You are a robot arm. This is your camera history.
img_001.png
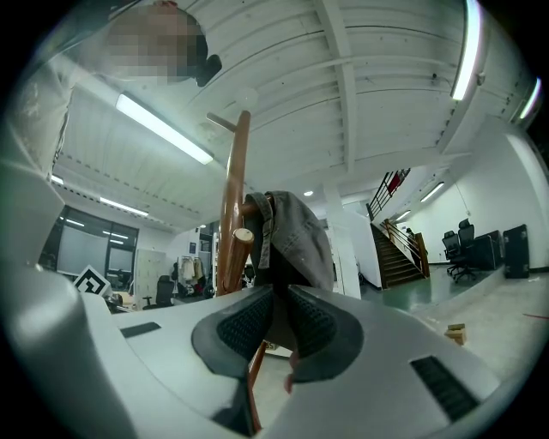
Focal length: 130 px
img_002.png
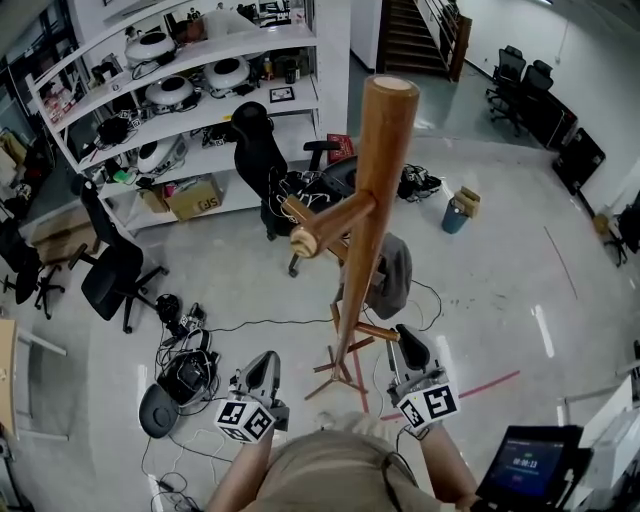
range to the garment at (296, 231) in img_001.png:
0.16 metres
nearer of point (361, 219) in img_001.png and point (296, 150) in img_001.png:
point (296, 150) in img_001.png
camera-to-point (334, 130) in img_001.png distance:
1.47 metres
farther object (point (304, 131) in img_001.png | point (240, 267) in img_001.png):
point (304, 131) in img_001.png
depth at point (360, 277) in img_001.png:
4.14 metres
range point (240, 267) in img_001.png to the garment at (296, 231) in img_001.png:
0.08 metres
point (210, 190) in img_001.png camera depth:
2.56 metres
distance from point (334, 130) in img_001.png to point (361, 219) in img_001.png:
2.94 metres
